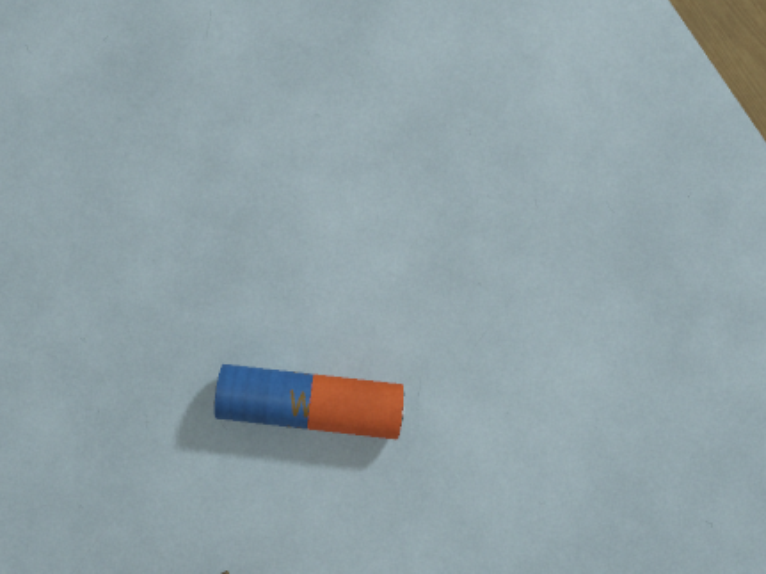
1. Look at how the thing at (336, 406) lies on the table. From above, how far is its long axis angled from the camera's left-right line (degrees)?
around 6°
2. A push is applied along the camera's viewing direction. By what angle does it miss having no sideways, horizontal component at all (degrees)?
around 9°
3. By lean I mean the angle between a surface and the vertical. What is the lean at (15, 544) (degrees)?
around 90°
